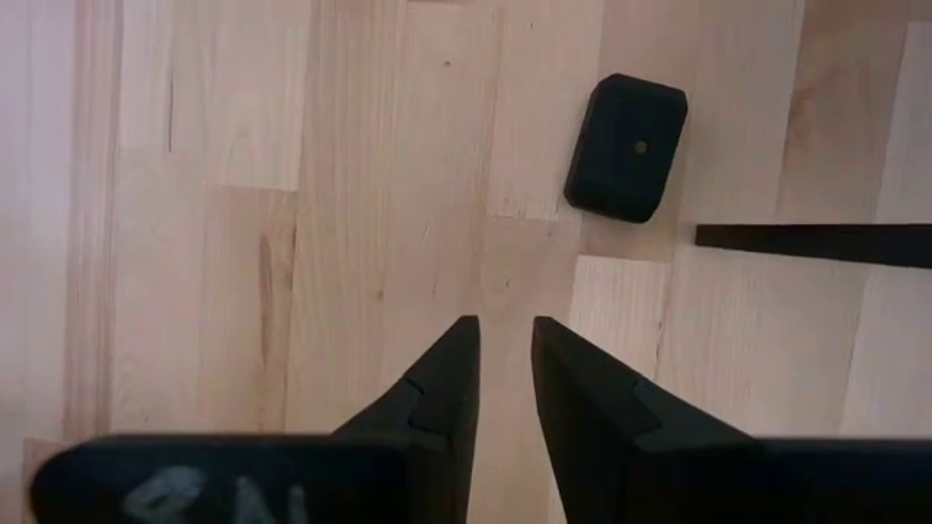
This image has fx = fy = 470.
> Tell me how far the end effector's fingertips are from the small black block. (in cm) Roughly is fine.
~13 centimetres
